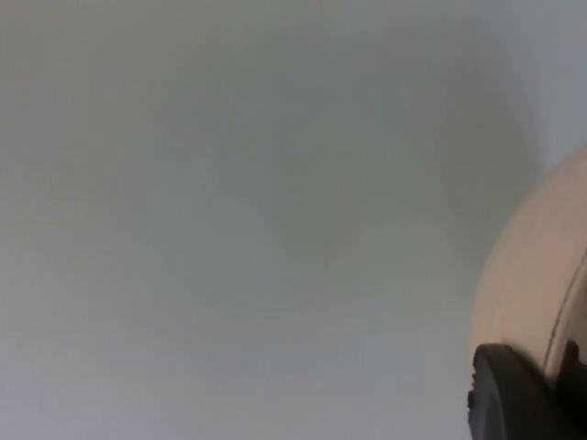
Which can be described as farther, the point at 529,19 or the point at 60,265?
the point at 529,19

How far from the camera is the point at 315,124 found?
23.4cm

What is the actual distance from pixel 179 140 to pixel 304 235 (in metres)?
0.064

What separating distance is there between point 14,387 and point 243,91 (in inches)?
5.59

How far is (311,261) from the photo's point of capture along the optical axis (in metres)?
0.236

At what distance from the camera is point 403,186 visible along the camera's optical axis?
245mm

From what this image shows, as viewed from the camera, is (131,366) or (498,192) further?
(498,192)

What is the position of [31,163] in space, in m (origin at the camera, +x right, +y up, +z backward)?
(-0.097, 0.024, -0.208)

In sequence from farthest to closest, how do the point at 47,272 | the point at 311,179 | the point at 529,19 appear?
the point at 529,19 → the point at 311,179 → the point at 47,272

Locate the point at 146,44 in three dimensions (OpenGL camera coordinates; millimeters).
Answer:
(-57, 71, -216)

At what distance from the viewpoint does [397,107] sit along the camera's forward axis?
9.57 inches

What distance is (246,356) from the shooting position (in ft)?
0.759

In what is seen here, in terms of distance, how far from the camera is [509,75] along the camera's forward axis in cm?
25.5

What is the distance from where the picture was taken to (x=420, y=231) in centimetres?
24.4

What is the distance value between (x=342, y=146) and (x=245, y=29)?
6.1 cm

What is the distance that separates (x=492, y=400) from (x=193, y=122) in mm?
160

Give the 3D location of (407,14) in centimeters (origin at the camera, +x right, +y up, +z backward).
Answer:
(4.7, 9.2, -24.2)

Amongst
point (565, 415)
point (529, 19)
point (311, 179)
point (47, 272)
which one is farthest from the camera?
point (529, 19)

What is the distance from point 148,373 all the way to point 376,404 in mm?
98

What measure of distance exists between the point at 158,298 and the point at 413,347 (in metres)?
0.113

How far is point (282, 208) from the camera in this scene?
0.762 feet

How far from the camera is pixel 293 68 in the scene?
0.231 m

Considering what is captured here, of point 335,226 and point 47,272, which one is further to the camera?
point 335,226
